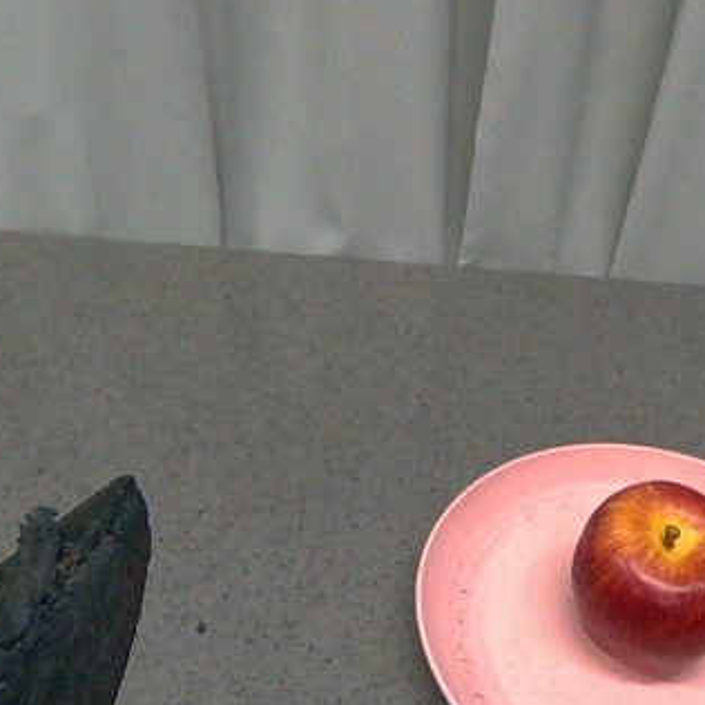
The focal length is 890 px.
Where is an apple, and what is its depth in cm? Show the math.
Location: (661, 574)
Edges: (618, 662), (702, 494)
Apparent size = √((702 - 618)² + (662 - 494)²) = 188 px
True size ≈ 8.4 cm
Depth = focal length × true size / apparent size = 890 × 8.4 / 188 = 39.8 cm
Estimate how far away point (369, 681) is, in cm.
40.6
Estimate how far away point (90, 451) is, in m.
0.529
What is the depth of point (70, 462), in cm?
52.1
